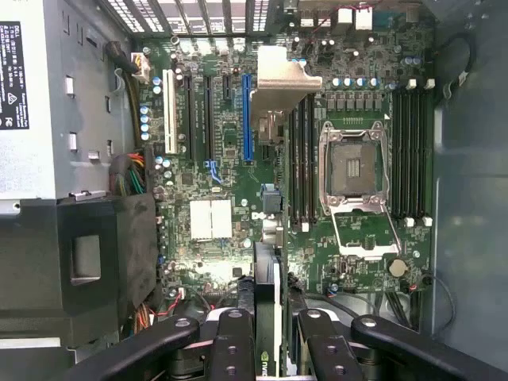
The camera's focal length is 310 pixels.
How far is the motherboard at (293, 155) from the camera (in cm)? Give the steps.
Physical span ≈ 30.4 cm
Edge pixels: (153, 159), (431, 152)
Span in pixels = √((431 − 153)² + (159 − 152)²) = 278 px
Distance = focal length × physical span / span in pixels = 310 × 30.4 / 278 = 33.9 cm
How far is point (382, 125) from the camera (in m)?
0.341
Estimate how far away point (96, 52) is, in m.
0.255
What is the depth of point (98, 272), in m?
0.217
